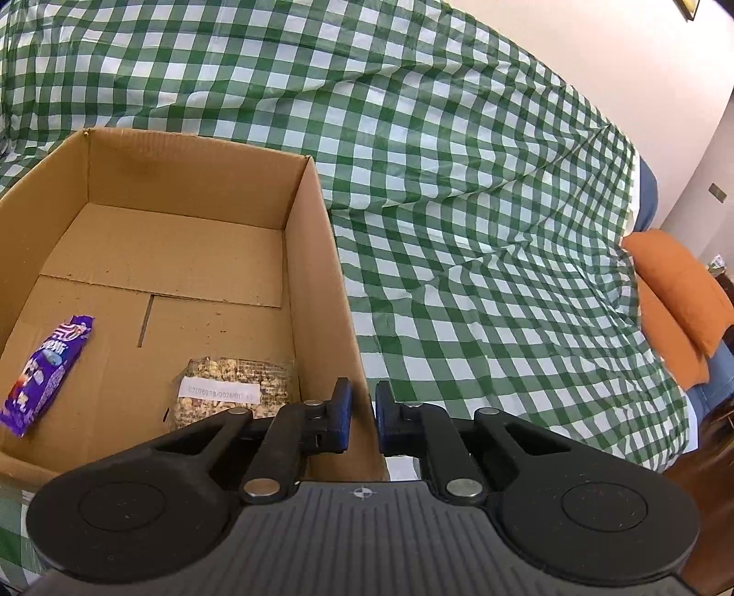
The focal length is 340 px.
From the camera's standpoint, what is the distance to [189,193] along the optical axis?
1.119ft

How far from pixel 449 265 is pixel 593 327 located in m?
0.38

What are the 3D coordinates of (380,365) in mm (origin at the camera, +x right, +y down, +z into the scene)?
(18, 61, 361)

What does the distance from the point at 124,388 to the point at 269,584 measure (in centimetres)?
24.4

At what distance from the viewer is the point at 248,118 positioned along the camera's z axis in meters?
0.50

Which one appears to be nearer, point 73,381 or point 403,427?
point 403,427

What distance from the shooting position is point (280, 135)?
52.3 cm

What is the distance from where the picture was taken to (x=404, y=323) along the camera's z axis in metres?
0.42

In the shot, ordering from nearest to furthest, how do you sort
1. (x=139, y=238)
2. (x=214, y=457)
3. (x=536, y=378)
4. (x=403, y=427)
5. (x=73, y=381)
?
1. (x=214, y=457)
2. (x=403, y=427)
3. (x=73, y=381)
4. (x=139, y=238)
5. (x=536, y=378)

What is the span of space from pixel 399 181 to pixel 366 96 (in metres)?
0.17

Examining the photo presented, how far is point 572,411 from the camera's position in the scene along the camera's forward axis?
16.06 inches

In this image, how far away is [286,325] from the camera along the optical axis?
1.016ft

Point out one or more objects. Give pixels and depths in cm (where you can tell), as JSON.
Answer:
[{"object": "purple snack packet", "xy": [46, 372]}, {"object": "checked cloth", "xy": [459, 206], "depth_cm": 64.4}, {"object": "open cardboard box", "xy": [184, 179], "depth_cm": 32.7}, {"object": "orange cushion", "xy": [679, 294]}]

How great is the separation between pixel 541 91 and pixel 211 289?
2.624ft

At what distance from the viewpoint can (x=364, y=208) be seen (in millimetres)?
544

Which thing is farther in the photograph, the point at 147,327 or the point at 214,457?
the point at 147,327

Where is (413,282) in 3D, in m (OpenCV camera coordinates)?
(0.071, -0.036, 0.485)

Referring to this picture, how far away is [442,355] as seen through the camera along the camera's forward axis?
0.40 m
